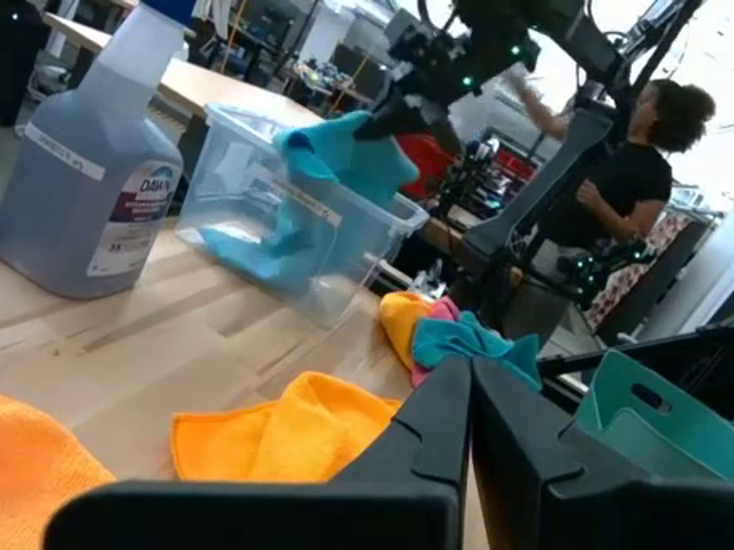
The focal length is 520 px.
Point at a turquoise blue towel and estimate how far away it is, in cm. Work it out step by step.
Location: (328, 231)
Endpoints: (255, 279), (369, 141)
Size in pixels = √((369 − 255)² + (279 − 141)²) = 179 px
Real size ≈ 20.4 cm
Distance = focal length × real size / size in pixels = 520 × 20.4 / 179 = 59.3 cm
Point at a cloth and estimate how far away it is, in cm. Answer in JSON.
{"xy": [0, 466], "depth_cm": 23.9}
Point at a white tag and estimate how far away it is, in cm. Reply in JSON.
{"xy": [75, 160], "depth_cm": 35.3}
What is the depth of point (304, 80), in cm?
456.7
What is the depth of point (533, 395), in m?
0.084
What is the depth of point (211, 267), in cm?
56.4
